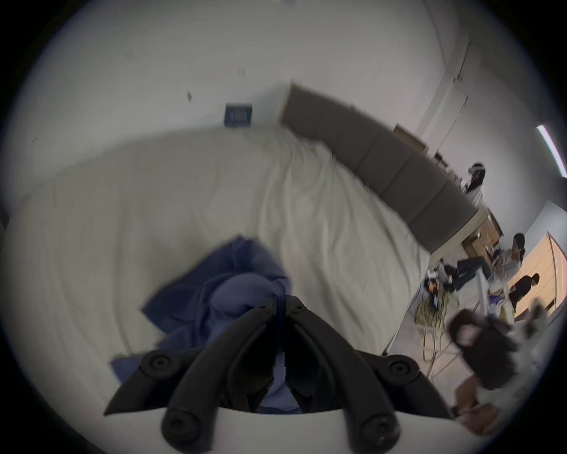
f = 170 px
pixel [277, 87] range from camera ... 824 mm.
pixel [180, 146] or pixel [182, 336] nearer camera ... Pixel [182, 336].
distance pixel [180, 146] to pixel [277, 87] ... 749 mm.
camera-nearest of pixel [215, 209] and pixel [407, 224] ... Pixel [215, 209].
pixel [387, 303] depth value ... 350 mm.
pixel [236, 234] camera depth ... 343 mm.
